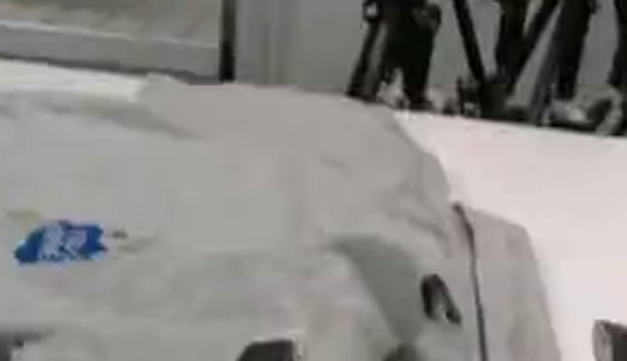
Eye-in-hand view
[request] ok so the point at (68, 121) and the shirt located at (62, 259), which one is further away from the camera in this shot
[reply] the point at (68, 121)
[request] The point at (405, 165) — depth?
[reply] 0.458 m
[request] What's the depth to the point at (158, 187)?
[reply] 0.408 m
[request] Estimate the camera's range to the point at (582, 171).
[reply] 0.488 m
